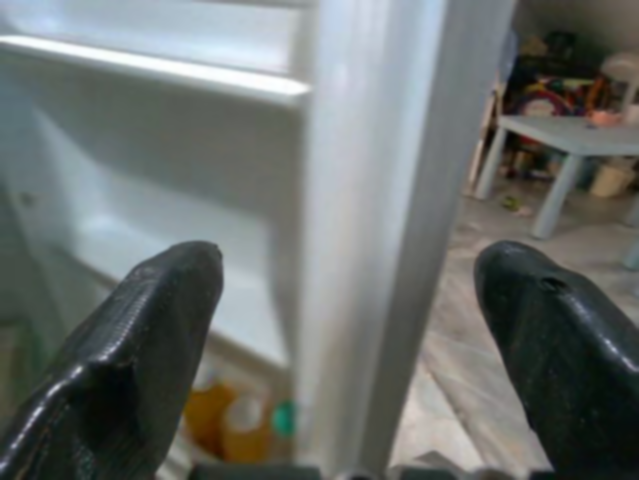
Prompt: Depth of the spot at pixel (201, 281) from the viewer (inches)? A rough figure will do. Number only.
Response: 3

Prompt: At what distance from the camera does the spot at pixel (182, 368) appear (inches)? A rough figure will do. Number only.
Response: 3

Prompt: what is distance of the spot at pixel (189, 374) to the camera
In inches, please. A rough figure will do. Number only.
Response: 3

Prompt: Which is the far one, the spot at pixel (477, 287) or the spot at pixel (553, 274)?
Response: spot at pixel (477, 287)

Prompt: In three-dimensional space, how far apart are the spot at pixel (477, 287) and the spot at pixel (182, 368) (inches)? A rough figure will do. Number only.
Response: 3

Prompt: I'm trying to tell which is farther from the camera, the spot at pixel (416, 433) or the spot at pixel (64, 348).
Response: spot at pixel (416, 433)

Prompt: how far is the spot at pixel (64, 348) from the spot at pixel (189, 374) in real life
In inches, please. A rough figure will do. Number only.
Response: 1

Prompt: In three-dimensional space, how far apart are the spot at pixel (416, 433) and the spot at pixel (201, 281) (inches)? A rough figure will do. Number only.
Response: 40

